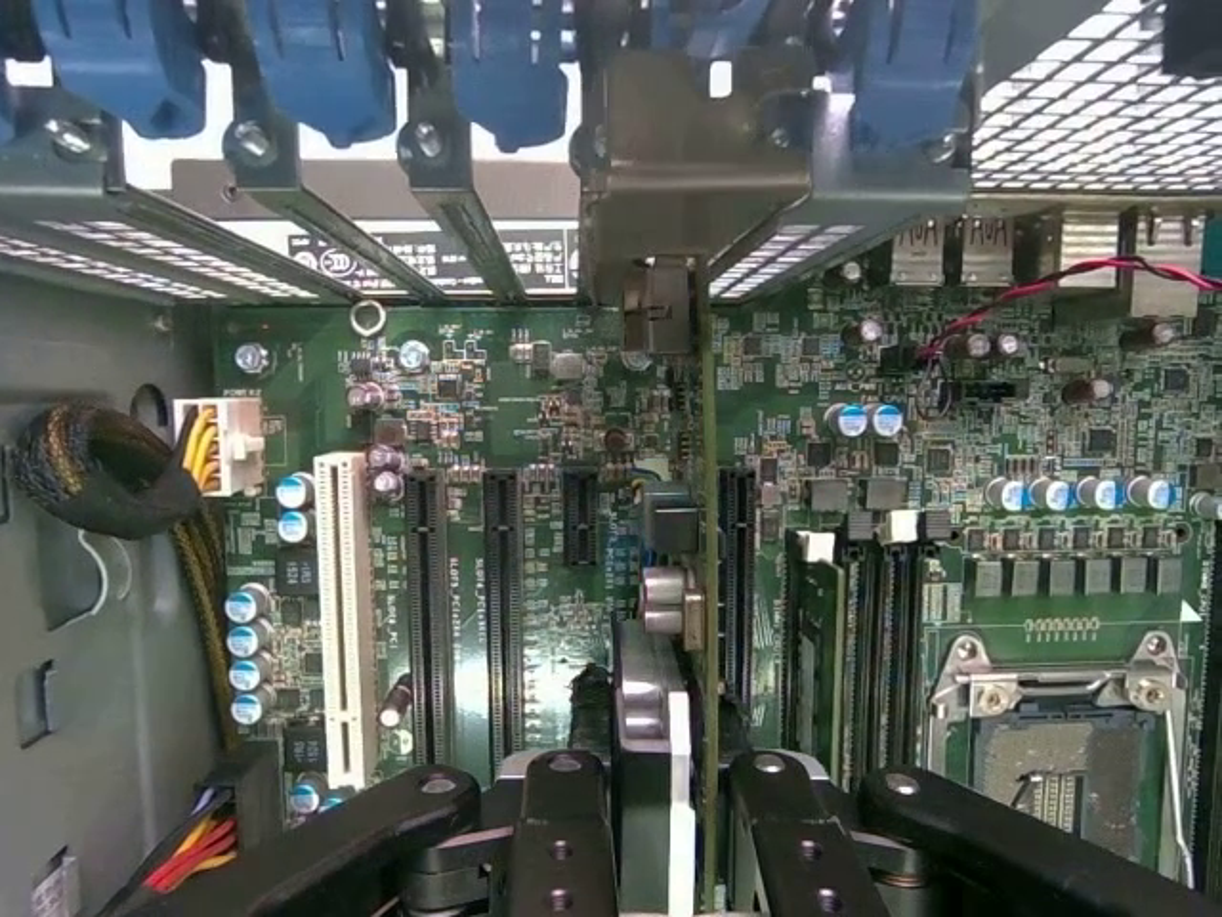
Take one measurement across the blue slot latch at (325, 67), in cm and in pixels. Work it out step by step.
Physical size ≈ 1.2 cm
Opposite edges: (266, 80), (384, 55)
Size in the image = √((384 - 266)² + (80 - 55)²) = 121 px
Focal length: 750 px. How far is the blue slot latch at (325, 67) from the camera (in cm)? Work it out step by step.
Depth = focal length × physical size / size in the image = 750 × 1.2 / 121 = 7.4 cm
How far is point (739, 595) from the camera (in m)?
0.200
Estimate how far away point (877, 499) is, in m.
0.202
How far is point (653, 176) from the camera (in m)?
0.089
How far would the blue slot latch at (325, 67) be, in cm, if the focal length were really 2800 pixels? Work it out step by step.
Depth = focal length × physical size / size in the image = 2800 × 1.2 / 121 = 27.8 cm
